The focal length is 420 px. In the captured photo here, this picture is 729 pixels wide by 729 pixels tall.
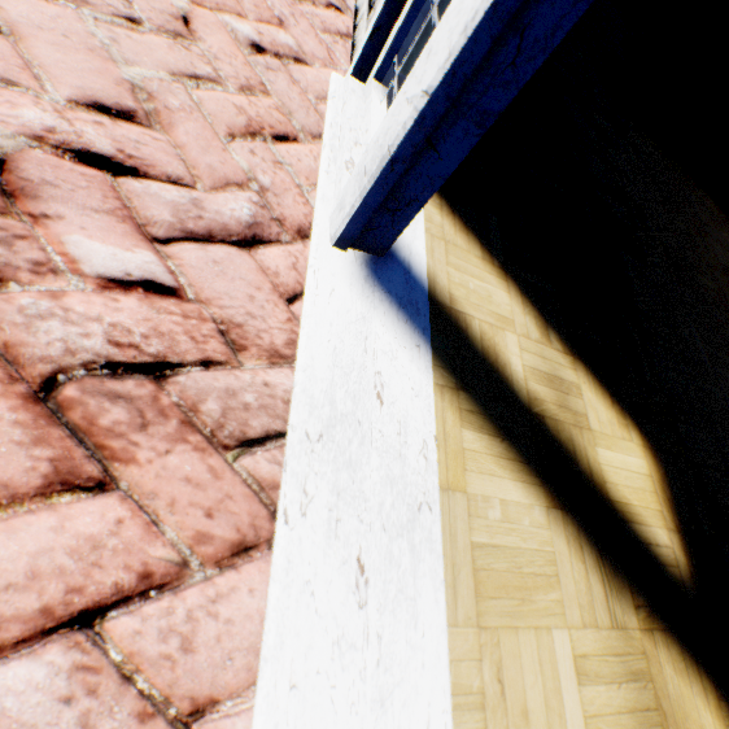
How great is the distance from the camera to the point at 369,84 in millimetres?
1291

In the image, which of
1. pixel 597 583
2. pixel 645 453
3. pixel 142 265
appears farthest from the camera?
pixel 645 453

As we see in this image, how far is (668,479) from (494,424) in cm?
73

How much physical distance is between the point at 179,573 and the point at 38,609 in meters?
0.19

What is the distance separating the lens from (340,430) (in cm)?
80

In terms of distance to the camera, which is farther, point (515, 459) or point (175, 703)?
point (515, 459)

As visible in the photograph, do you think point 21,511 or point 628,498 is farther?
point 628,498

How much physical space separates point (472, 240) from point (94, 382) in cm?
112

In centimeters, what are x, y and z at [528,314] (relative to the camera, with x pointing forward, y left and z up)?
(133, -52, 15)

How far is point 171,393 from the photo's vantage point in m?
0.79

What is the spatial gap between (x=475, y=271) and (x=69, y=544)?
3.84ft

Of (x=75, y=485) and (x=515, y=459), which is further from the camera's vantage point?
(x=515, y=459)

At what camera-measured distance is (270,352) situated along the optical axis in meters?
0.94

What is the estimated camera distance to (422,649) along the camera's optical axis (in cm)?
69

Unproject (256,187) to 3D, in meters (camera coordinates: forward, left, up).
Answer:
(1.12, 0.29, 0.47)

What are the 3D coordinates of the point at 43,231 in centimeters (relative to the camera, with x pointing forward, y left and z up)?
(79, 61, 25)

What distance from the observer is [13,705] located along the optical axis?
0.51m

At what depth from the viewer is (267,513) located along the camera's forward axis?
78 cm

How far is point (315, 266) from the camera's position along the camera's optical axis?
955 mm

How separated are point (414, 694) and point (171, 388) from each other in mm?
679

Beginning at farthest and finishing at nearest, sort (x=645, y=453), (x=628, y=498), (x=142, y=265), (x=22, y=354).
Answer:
1. (x=645, y=453)
2. (x=628, y=498)
3. (x=142, y=265)
4. (x=22, y=354)

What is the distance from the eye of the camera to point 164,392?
2.56ft

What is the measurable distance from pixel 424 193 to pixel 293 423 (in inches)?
22.2
